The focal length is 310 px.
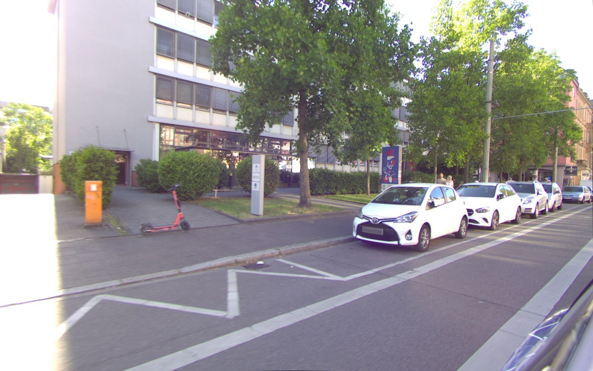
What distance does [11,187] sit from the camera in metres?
33.5

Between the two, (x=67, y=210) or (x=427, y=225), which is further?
(x=67, y=210)

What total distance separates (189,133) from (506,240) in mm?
21093

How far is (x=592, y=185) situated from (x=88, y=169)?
39985 millimetres

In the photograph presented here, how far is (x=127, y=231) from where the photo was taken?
25.9 ft

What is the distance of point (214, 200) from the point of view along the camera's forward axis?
554 inches

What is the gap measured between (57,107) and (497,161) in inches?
1525

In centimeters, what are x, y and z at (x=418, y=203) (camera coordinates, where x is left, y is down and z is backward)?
(-296, 49, -717)

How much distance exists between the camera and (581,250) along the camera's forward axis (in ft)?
22.9

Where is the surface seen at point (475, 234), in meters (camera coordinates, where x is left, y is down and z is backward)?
(-5.45, 1.51, -9.13)

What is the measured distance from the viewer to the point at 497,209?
10140mm

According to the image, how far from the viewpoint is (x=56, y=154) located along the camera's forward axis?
24352 millimetres

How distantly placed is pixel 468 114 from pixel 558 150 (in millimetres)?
22207

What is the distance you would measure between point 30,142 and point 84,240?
159 feet

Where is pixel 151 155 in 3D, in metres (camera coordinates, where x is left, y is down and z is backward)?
(9.96, -1.82, -21.62)

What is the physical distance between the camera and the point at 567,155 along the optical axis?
139ft

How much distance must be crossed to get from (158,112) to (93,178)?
13432mm

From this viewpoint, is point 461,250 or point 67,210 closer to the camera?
point 461,250

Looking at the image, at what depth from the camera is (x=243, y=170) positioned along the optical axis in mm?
15940

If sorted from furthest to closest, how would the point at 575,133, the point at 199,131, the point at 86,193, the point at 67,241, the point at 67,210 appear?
the point at 575,133, the point at 199,131, the point at 67,210, the point at 86,193, the point at 67,241

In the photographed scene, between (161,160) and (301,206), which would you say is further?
(161,160)

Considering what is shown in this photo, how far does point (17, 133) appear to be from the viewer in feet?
131

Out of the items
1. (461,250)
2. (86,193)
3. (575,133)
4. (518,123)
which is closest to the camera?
(86,193)
